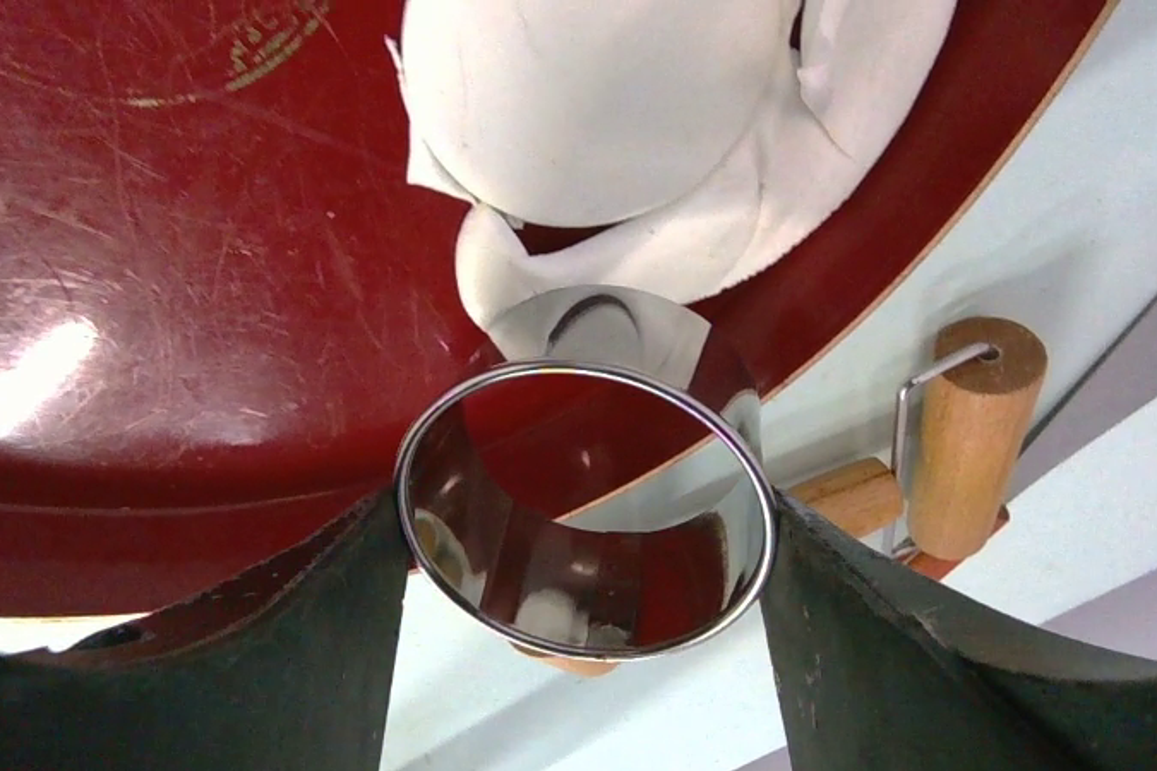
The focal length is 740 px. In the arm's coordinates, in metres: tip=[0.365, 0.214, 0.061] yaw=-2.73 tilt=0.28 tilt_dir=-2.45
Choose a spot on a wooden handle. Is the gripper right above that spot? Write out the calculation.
Wooden handle: pixel (979, 403)
Spot straight below the gripper: (538, 360)
Offset right in the picture: about 0.118 m
Offset up in the picture: about -0.025 m
Picture right, in the arm's axes = (cos(yaw), sin(yaw)) = (cos(-2.73), sin(-2.73)) = (-0.916, -0.400)
Picture up, in the arm's axes = (-sin(yaw), cos(yaw)) = (0.400, -0.916)
Move = offset right * picture right + offset up * picture up = 0.118 * (-0.916, -0.400) + (-0.025) * (0.400, -0.916) = (-0.118, -0.024) m
New position = tip + move = (0.365, 0.214) + (-0.118, -0.024) = (0.247, 0.190) m
Distance to move = sqrt((-0.118)^2 + (-0.024)^2) = 0.120 m
Lined up (within 0.02 m)? 0.120 >= 0.02, so no
